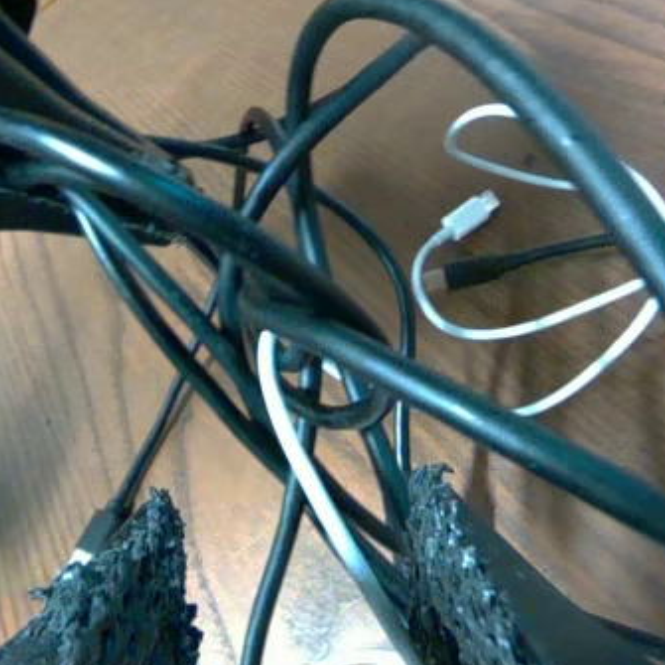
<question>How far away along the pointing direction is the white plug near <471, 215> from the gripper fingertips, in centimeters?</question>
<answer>17.7 centimeters along the approach axis.</answer>
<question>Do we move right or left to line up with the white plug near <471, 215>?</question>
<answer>right</answer>
